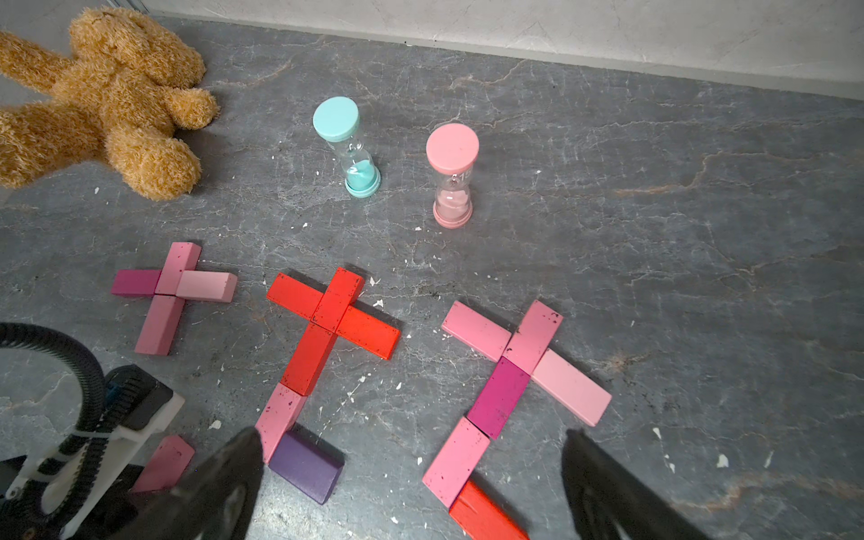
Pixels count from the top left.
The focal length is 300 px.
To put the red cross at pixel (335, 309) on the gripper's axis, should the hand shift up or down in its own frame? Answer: down
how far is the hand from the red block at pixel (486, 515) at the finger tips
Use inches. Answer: ~8.0 in
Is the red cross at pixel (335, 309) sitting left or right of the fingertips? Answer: left
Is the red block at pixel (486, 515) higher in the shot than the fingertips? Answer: no
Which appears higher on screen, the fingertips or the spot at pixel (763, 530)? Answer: the fingertips
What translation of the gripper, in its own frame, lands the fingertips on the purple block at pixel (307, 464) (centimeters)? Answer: left: 9.7 cm, down: 17.4 cm and forward: 10.4 cm
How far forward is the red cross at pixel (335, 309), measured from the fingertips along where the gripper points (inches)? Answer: ~7.7 in
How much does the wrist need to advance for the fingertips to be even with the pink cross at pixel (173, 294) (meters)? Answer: ~0.228 m
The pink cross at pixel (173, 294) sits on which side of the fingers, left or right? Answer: left
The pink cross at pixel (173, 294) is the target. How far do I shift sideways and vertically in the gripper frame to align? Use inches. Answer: left: 10.8 in and down: 3.4 in
